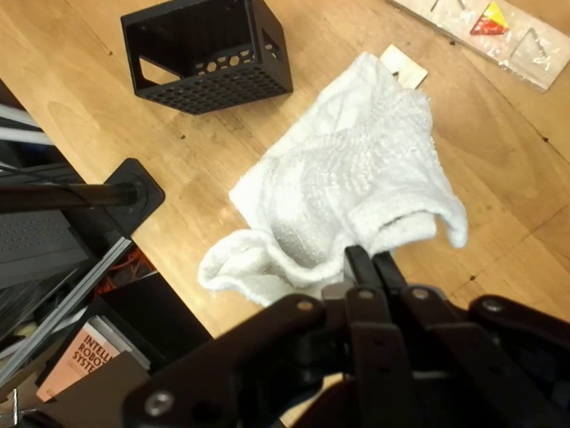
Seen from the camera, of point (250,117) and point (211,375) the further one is point (250,117).
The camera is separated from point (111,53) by 0.586 metres.
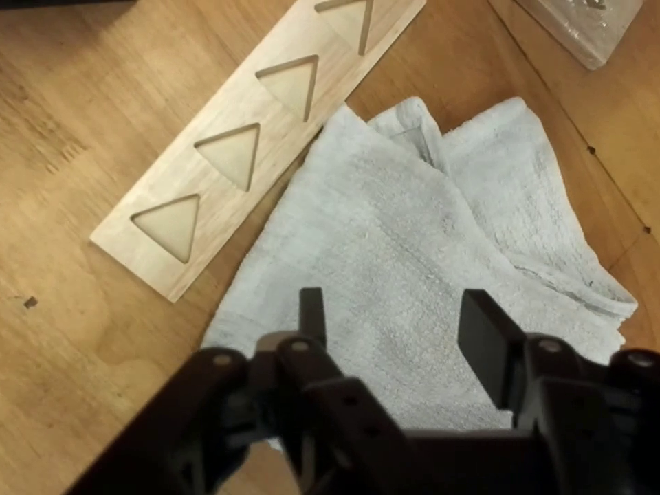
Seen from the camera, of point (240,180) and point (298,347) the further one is point (240,180).
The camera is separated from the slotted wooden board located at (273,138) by 0.264 metres.
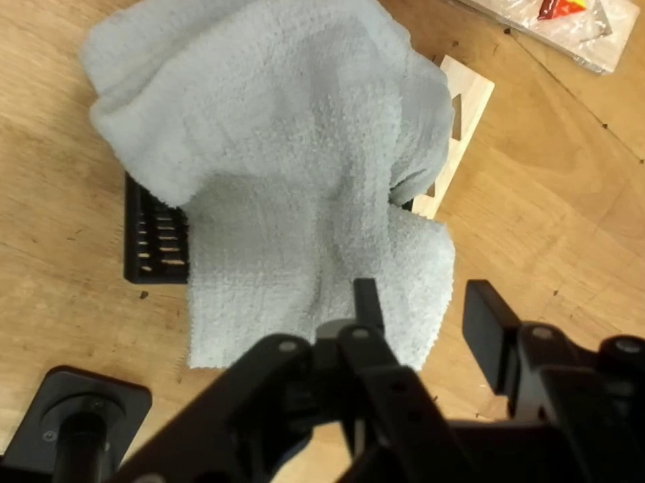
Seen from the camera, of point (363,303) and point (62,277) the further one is point (62,277).
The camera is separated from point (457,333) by 0.463 metres.
